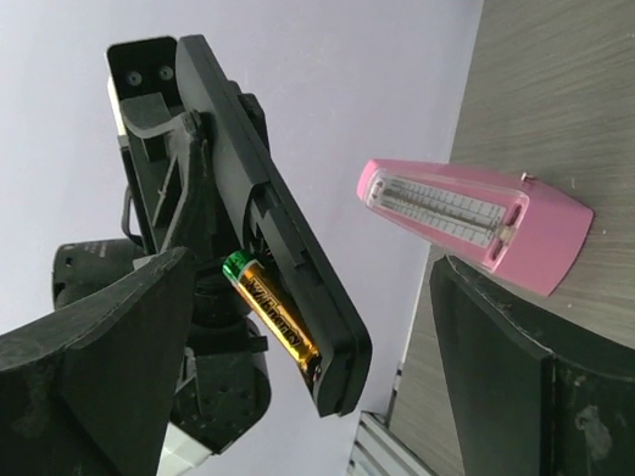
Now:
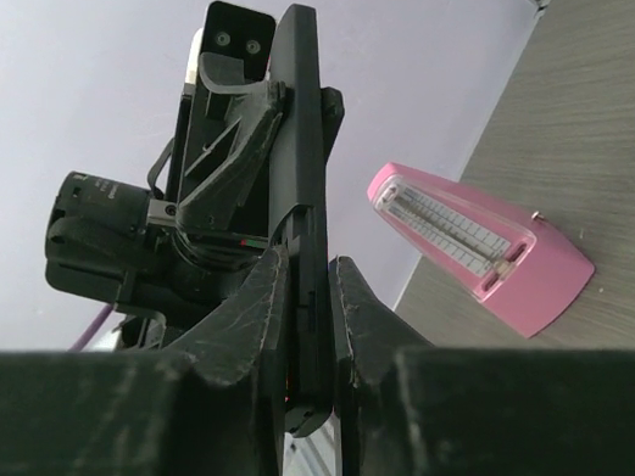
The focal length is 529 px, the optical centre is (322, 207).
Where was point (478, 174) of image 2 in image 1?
[464, 153]
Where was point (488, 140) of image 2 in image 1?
[465, 118]
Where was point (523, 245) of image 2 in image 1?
[518, 207]
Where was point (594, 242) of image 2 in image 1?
[586, 188]
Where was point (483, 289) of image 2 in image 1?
[491, 258]
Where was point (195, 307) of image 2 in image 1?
[217, 331]
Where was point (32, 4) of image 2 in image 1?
[4, 95]
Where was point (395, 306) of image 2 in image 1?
[417, 299]
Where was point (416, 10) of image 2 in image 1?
[367, 13]
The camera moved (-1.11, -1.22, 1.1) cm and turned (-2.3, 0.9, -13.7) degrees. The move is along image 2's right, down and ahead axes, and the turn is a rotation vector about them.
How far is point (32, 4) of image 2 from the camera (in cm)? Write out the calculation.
Same point in image 1: (4, 95)
Lens distortion: small
Corrected for the turn = (4, 95) rotated by (2.3, -0.9, 13.7) degrees = (28, -3)
Parallax in y = -3 − 4 = -7 px, too small to triangulate
Depth by eye ≈ 62.8 cm
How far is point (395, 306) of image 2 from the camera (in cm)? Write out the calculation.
Same point in image 1: (417, 299)
Lens distortion: small
Corrected for the turn = (417, 299) rotated by (2.3, -0.9, 13.7) degrees = (386, 296)
Parallax in y = 296 − 306 = -10 px
Pixels from centre = 296 − 207 = 89 px
Depth = (focal length × move down − pixels from centre × move ahead) / parallax = (529 × (-1.22) − 89 × 1.1) / (-10) = (-645.38 − 97.9) / (-10) = -743.28 / (-10) = 74.3 cm
